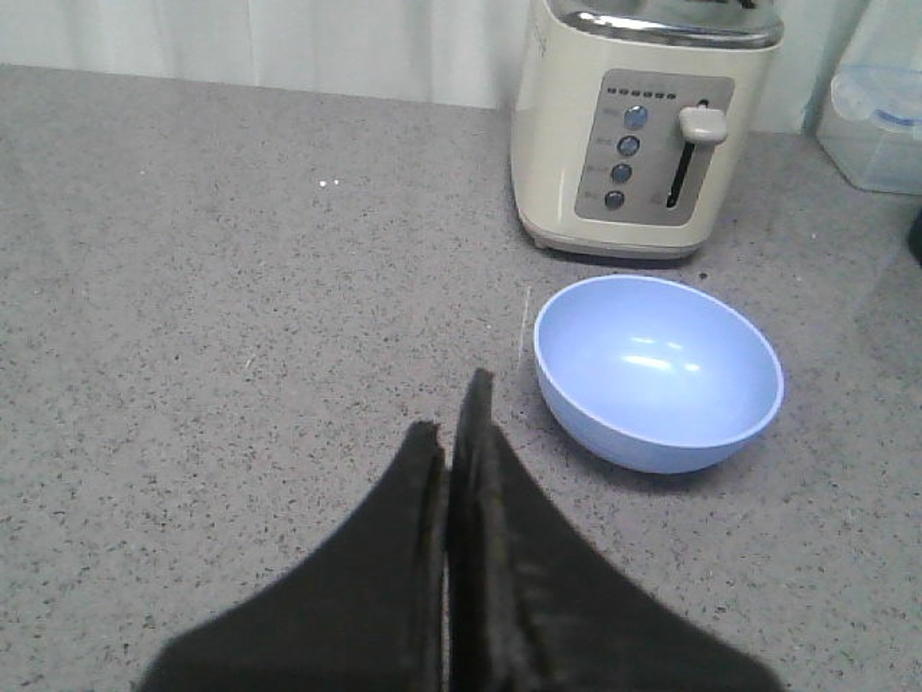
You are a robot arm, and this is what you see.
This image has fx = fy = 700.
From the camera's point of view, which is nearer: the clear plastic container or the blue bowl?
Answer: the blue bowl
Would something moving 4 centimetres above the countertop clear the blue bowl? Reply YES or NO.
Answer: NO
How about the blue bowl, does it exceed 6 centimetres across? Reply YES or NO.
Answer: YES
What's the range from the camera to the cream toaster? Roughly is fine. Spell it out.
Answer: forty-four centimetres
